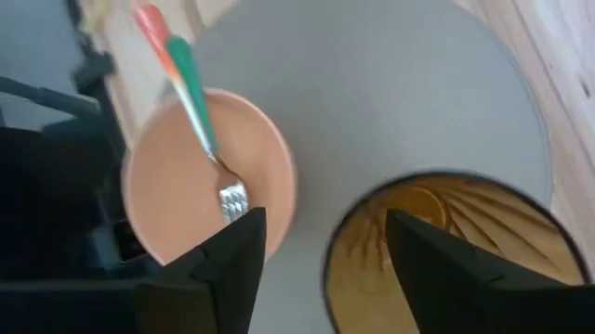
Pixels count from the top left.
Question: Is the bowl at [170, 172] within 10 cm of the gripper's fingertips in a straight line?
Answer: No

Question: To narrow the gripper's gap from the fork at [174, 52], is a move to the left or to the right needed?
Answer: left

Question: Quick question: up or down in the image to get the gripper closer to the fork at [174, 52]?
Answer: up

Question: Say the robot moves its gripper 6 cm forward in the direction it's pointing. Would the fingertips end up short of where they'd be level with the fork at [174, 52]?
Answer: Yes

